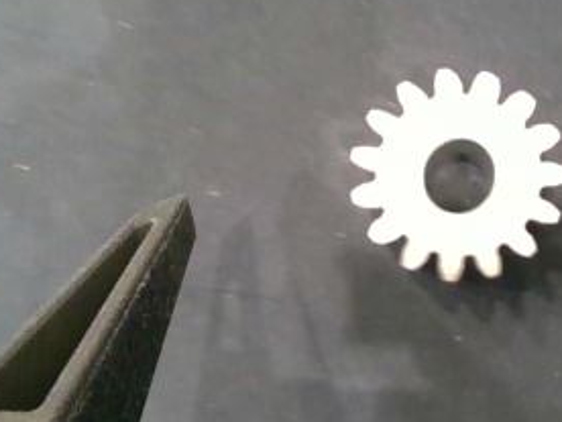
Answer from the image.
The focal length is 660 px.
### How far is pixel (334, 198) from where the picture was taken, in millimeters? Answer in a sentence.
From the lens, pixel (334, 198) is about 160 mm away.

### How far is pixel (420, 367) from where the picture was taken, in millimeters? Answer in a sentence.
From the lens, pixel (420, 367) is about 154 mm away.

### How far is pixel (88, 123) from where the picture was taken, in millimeters? Answer in a sentence.
From the lens, pixel (88, 123) is about 174 mm away.

### How far is pixel (408, 335) from where the picture was taken, in millimeters? Answer in a sentence.
From the lens, pixel (408, 335) is about 155 mm away.

### How far is pixel (218, 266) from where the picture was taken, in millimeters? Answer in a sentence.
From the lens, pixel (218, 266) is about 166 mm away.

### How far is pixel (514, 378) from where the picture was taken, in millimeters? Answer in a sentence.
From the lens, pixel (514, 378) is about 149 mm away.

### I want to know how far pixel (514, 378) is from pixel (469, 72). Measure in millimeters. Answer in a sentence.
The 3D distance between pixel (514, 378) and pixel (469, 72) comes to 74 mm.

### Depth reading at pixel (469, 72), in millimeters? Answer in a sentence.
The camera sees pixel (469, 72) at a depth of 154 mm.

